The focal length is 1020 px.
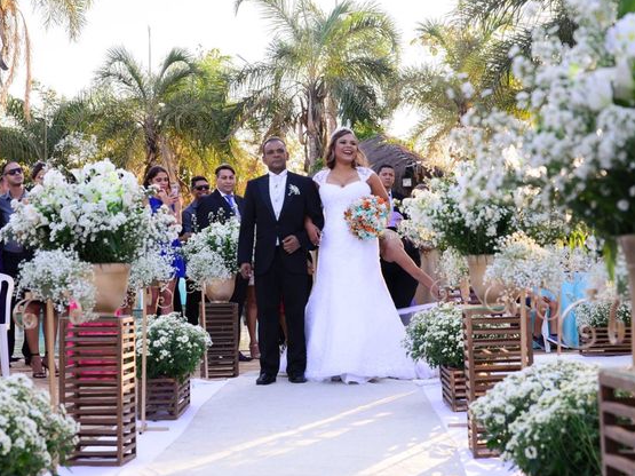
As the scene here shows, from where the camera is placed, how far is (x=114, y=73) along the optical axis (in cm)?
3001

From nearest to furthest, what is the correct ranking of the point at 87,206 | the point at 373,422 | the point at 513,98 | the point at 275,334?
the point at 87,206 < the point at 373,422 < the point at 275,334 < the point at 513,98

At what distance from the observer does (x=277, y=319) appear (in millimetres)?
9812

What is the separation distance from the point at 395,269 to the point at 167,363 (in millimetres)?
4667

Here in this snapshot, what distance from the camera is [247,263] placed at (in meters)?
9.77

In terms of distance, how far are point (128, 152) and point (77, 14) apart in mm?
8786

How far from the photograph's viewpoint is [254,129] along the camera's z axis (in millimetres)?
27082

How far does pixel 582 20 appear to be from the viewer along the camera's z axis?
9.69ft

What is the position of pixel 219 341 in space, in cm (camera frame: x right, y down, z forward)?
(-100, 105, 1037)

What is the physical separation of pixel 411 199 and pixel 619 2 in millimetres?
4038

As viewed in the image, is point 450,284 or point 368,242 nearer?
point 450,284

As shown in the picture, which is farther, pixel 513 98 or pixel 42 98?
pixel 42 98

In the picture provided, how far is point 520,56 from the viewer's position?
3035 mm

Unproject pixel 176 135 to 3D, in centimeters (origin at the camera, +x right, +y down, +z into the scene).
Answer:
(-418, -304, 3023)

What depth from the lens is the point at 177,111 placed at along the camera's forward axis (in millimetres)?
29305

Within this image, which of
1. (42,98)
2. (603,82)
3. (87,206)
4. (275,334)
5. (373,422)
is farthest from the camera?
(42,98)

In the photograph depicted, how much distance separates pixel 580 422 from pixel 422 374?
621cm

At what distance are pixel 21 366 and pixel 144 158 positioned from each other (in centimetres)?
1889

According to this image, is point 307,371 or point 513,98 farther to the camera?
point 513,98

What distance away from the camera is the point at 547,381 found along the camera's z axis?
14.1 feet

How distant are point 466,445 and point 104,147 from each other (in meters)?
25.5

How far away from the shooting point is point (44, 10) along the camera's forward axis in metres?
21.4

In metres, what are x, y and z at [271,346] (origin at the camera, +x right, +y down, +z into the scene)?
(-0.44, 1.03, 9.75)
